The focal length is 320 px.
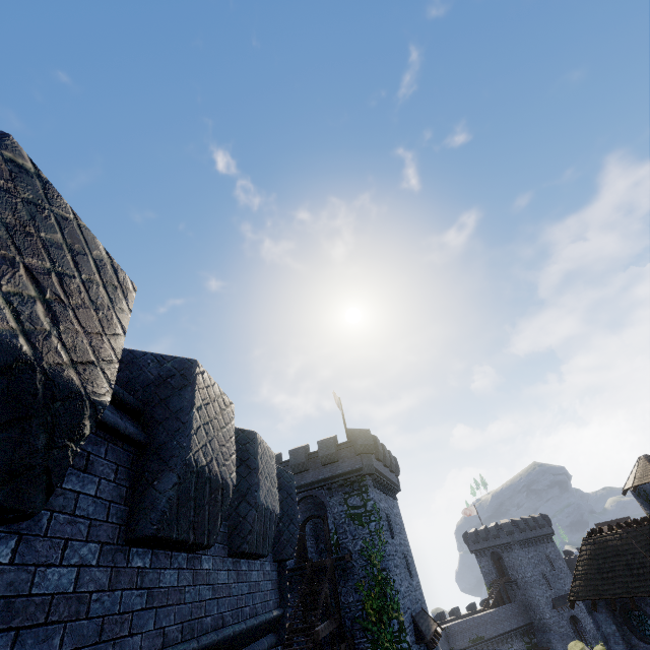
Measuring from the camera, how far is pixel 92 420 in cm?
212

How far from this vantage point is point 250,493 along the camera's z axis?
5.24 m

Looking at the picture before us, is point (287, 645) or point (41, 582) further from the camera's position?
point (287, 645)

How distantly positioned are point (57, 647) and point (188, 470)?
4.41 ft

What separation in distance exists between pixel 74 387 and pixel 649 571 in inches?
1248

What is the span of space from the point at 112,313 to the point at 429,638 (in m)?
27.5

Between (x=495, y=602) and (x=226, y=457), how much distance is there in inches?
2756

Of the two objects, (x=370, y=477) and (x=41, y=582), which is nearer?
(x=41, y=582)

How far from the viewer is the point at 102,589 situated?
2.48 meters

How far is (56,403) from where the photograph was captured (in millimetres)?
1881

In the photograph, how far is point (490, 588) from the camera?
186 ft

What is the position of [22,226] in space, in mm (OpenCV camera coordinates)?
(-1717, -557, 1847)

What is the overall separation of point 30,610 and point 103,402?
1244 millimetres

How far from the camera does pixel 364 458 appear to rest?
24.0 metres

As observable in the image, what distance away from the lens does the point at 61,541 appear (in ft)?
7.34

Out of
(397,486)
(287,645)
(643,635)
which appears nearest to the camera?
(287,645)

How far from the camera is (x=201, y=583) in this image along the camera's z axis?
12.8 feet

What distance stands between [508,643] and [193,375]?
68.5m

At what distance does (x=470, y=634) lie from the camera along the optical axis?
45.4m

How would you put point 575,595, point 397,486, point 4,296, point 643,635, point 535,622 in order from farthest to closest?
point 535,622 → point 397,486 → point 575,595 → point 643,635 → point 4,296

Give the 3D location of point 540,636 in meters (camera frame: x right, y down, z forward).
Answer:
(32.02, 46.18, 48.22)

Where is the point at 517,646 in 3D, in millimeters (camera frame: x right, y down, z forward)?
(27999, 46764, 47281)

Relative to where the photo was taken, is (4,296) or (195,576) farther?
(195,576)
